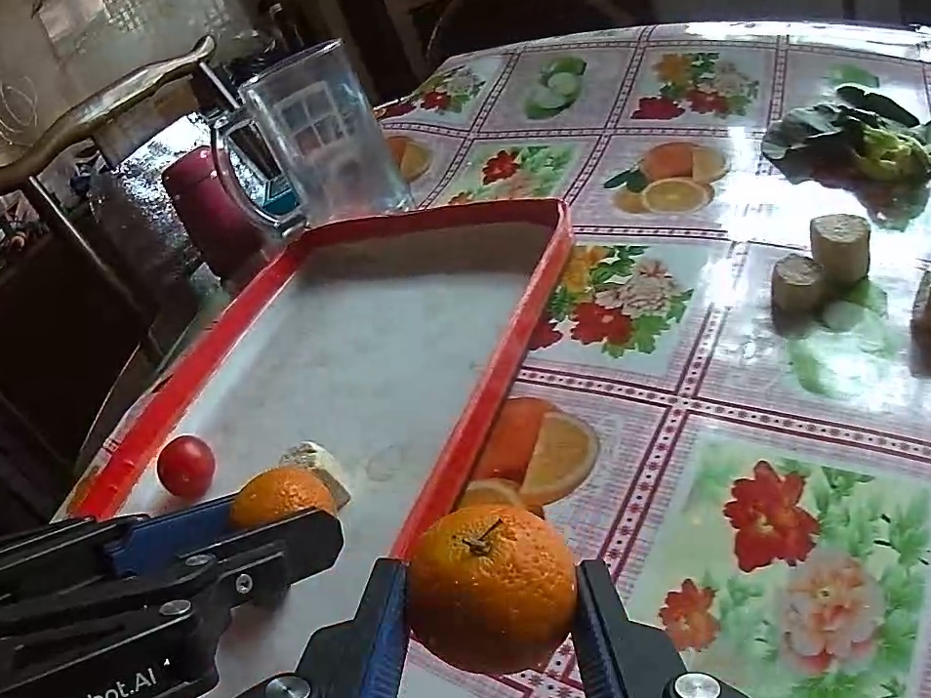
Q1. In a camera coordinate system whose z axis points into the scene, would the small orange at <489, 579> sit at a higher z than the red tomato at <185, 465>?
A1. no

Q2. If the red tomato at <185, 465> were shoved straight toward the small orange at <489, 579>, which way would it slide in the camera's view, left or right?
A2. right

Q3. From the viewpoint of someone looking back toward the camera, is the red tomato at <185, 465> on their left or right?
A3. right

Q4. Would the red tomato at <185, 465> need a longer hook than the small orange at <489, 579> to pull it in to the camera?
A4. yes

